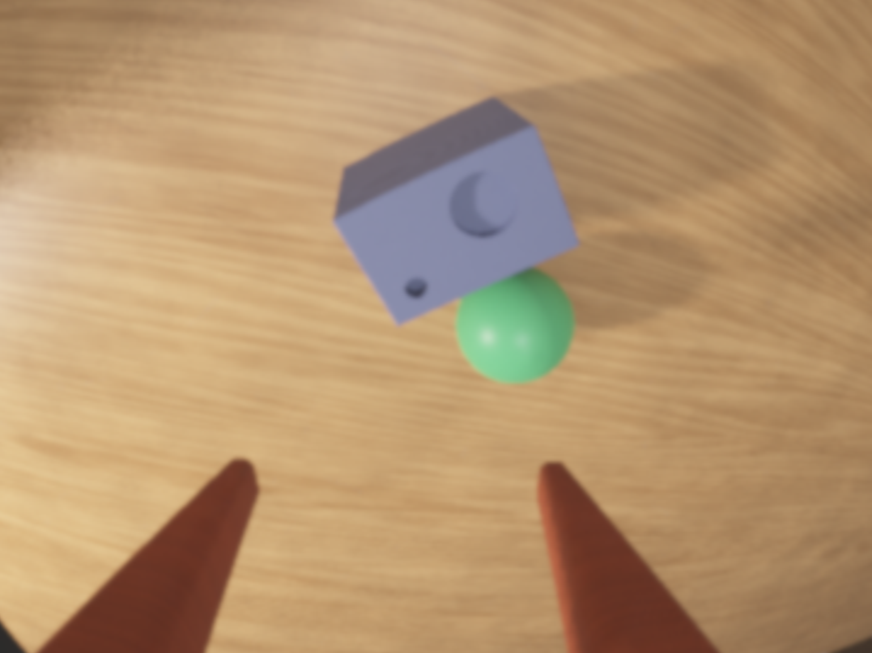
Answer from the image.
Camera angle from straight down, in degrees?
33
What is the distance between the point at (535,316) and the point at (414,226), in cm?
6.3
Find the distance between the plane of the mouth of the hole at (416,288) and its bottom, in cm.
0.6
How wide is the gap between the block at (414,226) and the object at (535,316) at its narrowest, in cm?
1.7
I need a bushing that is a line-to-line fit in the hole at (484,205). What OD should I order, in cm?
2.1
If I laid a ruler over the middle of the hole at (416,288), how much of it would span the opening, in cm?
0.7
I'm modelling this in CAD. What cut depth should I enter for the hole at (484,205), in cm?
0.4
